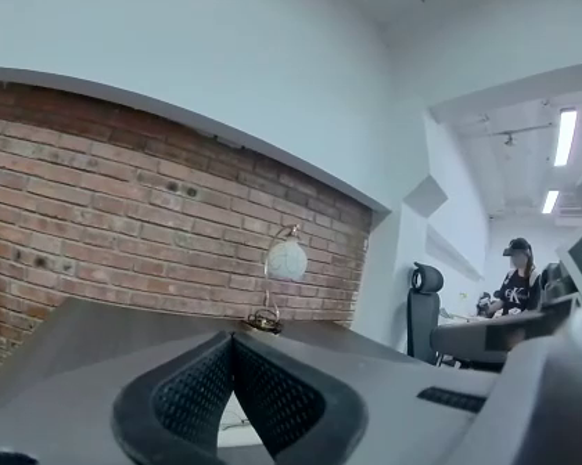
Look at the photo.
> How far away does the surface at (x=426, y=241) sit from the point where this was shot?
57 inches
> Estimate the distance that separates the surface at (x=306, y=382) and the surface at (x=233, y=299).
31 inches
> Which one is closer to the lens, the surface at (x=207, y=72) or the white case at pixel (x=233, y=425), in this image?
The white case at pixel (x=233, y=425)
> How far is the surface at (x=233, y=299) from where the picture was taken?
31 inches
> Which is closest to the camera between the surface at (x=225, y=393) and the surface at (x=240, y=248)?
The surface at (x=225, y=393)
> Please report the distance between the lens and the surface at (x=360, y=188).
41 inches
